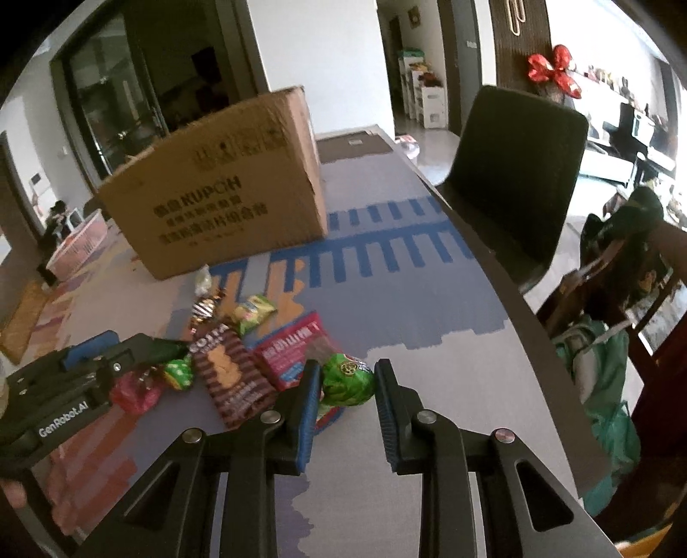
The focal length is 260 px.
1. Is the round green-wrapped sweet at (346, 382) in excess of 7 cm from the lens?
Yes
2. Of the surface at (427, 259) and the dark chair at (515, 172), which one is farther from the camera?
The dark chair at (515, 172)
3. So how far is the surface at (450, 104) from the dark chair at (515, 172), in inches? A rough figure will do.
122 in
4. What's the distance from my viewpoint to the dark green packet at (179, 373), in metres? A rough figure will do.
0.16 m
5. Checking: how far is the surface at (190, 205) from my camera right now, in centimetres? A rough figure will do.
21 cm
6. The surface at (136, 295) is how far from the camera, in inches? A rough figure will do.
11 in
